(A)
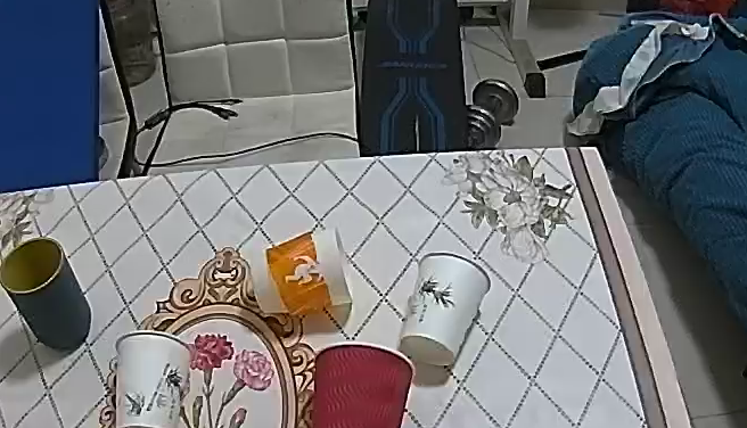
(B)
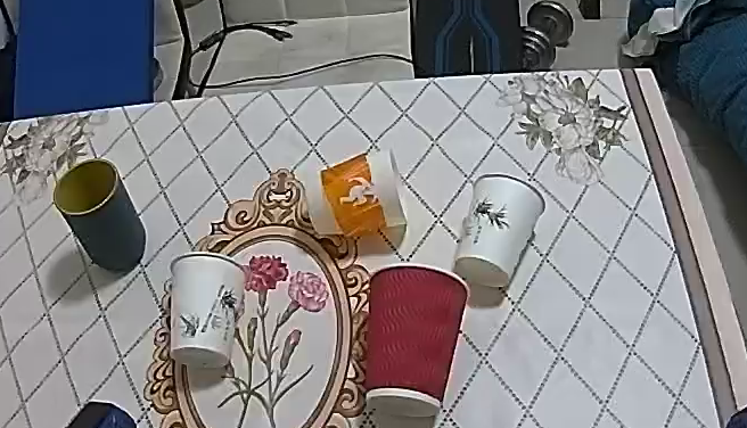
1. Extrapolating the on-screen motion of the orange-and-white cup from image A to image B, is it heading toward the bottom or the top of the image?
the top
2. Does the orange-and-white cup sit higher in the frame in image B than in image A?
yes
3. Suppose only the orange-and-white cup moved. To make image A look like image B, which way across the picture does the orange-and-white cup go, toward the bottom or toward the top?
toward the top
